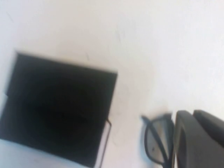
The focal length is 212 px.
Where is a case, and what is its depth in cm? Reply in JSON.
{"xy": [60, 109], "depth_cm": 31.3}
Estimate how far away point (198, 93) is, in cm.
31.6
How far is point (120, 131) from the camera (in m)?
0.322
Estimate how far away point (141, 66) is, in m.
0.346
